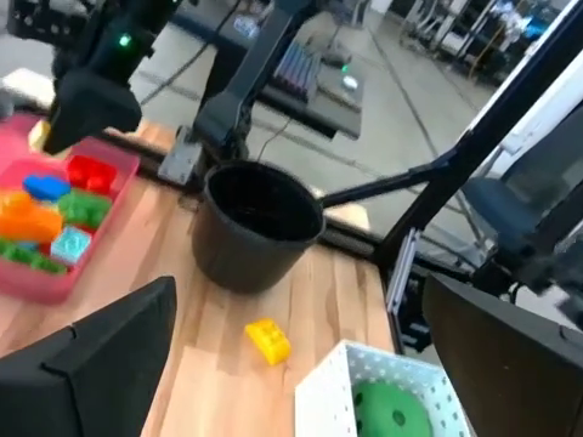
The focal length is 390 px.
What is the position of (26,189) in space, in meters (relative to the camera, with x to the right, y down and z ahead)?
(-0.356, -0.038, 0.504)

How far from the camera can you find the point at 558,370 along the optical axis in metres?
0.067

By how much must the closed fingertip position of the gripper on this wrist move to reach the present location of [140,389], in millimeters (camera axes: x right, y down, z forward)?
(-35, 16, -29)

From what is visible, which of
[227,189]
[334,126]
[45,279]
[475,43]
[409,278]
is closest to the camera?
[45,279]

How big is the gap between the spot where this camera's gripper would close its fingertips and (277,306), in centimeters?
48.4

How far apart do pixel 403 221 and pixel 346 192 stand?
0.119 m

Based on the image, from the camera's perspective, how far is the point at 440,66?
557.9cm

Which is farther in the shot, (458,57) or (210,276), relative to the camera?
(458,57)

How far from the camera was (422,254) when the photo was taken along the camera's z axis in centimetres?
82.1

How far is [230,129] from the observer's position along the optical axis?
59.3 cm

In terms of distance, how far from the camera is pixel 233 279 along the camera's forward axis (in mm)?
534

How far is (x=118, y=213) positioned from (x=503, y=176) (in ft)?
8.305

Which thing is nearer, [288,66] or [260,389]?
[260,389]

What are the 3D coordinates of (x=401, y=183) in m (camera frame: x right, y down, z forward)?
(0.178, -0.056, 0.654)

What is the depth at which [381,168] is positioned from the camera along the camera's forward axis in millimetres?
3137

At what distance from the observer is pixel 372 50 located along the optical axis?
17.428 feet

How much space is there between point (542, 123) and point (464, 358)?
2879 millimetres

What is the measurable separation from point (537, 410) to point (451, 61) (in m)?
6.224

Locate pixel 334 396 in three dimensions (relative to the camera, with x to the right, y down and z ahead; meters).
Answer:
(0.043, 0.180, 0.398)

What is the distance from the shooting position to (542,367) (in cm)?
7.0

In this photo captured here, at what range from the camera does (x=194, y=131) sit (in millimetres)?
606

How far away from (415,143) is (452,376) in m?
4.008

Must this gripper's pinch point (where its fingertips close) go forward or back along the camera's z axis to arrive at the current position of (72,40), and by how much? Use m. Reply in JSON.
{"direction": "forward", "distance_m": 0.213}

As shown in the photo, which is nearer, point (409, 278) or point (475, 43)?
point (409, 278)

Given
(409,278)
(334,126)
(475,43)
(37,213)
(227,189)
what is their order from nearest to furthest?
(37,213), (227,189), (409,278), (334,126), (475,43)

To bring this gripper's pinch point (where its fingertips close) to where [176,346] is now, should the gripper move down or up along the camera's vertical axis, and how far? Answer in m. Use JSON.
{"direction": "down", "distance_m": 0.134}

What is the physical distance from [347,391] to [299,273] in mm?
287
